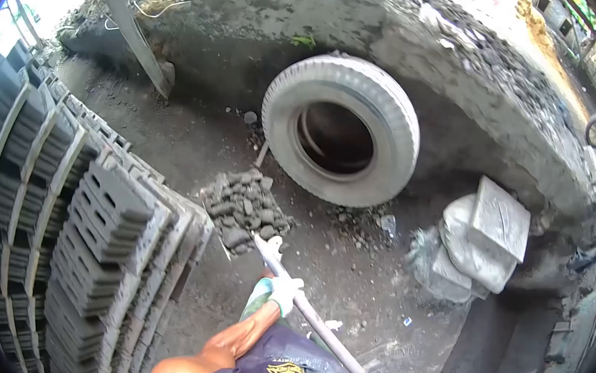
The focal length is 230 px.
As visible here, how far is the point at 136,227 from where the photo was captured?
2.116 feet

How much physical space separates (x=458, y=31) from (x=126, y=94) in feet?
7.726

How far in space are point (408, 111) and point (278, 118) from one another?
1.939ft

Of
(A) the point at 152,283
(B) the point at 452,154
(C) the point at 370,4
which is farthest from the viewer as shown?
(B) the point at 452,154

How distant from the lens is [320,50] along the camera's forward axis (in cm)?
86.4

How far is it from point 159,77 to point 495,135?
209.9 cm

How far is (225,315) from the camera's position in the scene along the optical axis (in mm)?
1123

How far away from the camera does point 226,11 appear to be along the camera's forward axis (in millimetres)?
825

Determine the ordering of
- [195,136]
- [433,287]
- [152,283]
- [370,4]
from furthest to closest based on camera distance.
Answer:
[195,136] > [433,287] > [152,283] > [370,4]

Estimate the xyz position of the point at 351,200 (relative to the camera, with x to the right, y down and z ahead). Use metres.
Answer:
(0.277, 0.071, 1.148)

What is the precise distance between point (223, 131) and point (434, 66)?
1.281 metres

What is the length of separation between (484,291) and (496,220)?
46.2 cm

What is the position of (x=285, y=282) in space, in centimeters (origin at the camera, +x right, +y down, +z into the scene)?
(-3.6, 27.1, 59.5)

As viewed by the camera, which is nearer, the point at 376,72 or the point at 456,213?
the point at 376,72

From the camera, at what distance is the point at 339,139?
125.5 cm

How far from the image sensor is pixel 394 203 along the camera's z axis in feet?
3.917

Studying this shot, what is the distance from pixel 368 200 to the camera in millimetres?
1084

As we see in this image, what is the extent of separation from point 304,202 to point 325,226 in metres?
0.187

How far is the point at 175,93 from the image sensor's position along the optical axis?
141.6cm

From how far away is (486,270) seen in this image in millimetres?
790

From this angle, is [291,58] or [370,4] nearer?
[370,4]

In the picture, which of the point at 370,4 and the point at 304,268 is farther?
the point at 304,268

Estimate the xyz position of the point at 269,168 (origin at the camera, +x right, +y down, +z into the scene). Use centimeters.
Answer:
(-16.8, -10.8, 133.4)
